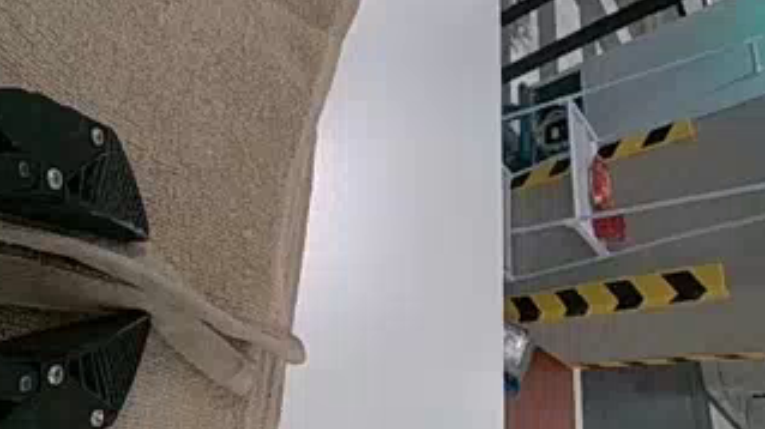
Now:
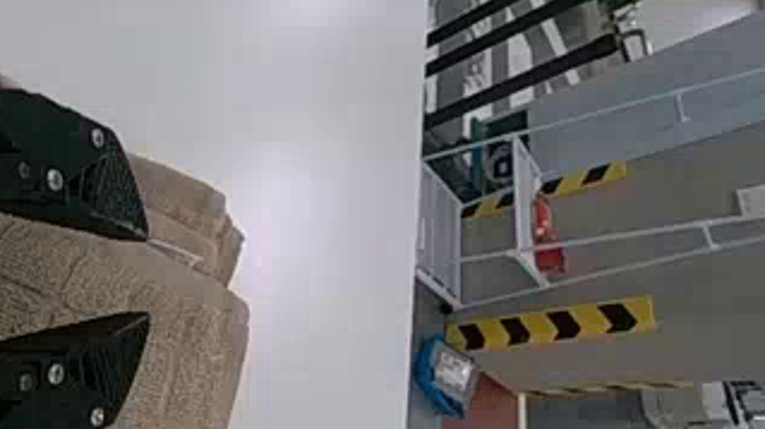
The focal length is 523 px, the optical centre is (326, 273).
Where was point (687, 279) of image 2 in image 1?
[763, 242]
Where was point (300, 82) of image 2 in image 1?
[388, 37]
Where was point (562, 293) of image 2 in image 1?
[623, 262]
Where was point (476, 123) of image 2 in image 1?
[523, 89]
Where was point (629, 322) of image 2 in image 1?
[697, 290]
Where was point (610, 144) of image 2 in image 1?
[675, 102]
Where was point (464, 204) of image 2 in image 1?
[513, 174]
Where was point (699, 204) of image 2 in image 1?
out of view
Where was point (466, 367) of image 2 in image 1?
[520, 341]
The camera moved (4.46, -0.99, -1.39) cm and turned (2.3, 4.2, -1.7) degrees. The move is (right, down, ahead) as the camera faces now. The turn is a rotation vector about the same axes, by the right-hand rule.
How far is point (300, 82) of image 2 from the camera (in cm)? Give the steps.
Match in image 1: (388, 37)
Lens distortion: small
Corrected for the turn = (388, 37) rotated by (-2.3, -4.2, 1.7) degrees = (355, 65)
Disparity in x = 355 - 300 = 55 px
Pixels from centre = 355 - 326 = 29 px
Depth = (focal length * move right - pixels from centre * move ahead) / disparity = (523 * 4.46 - 29 * (-1.39)) / 55 = (2332.58 - (-40.31)) / 55 = 2372.89 / 55 = 43.1 cm
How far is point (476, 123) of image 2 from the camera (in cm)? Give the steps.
Match in image 1: (523, 89)
Lens distortion: small
Corrected for the turn = (523, 89) rotated by (-2.3, -4.2, 1.7) degrees = (483, 122)
Disparity in x = 483 - 476 = 7 px, too small to triangulate
Depth ≈ 274.0 cm
